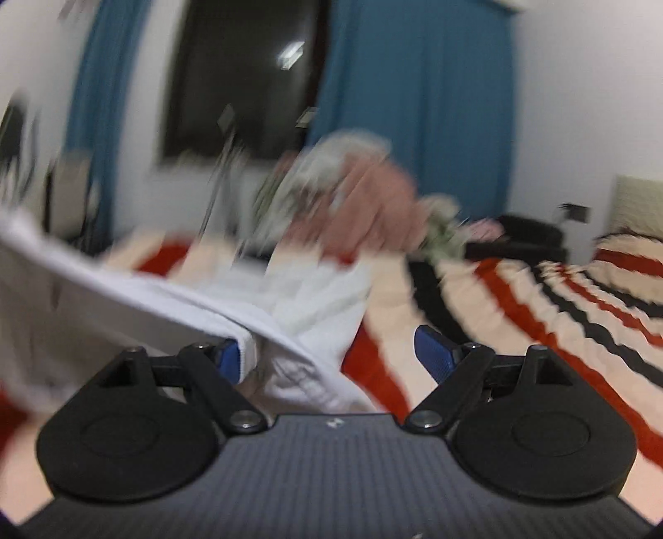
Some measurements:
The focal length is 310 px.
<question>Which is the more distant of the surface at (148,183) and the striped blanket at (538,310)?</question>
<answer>The surface at (148,183) lies farther out.</answer>
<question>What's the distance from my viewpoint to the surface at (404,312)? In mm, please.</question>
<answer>Approximately 553 millimeters.</answer>
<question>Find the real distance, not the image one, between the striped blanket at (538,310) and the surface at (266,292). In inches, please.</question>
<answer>About 23.0 inches.</answer>
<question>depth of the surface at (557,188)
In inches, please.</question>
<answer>About 56.6 inches from the camera.</answer>
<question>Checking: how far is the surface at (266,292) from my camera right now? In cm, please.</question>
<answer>Close to 53.3 centimeters.</answer>
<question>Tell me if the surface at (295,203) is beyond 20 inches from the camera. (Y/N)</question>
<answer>Y</answer>
